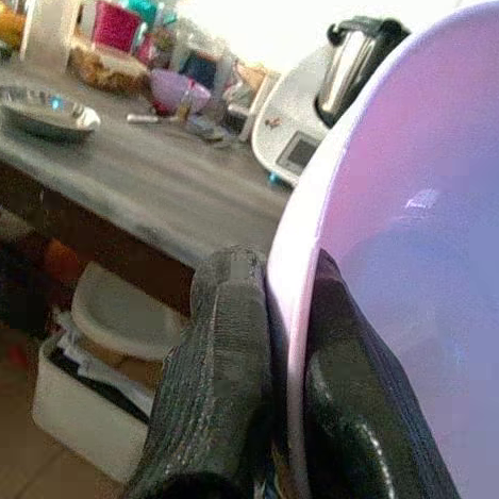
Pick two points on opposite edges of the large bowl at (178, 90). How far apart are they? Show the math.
True size: about 13.0 cm
Opposite edges: (151, 90), (208, 90)
Size in pixels = 208 - 151 = 57 px
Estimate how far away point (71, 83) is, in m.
0.80
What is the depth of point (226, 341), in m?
0.06
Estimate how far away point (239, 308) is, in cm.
6.7
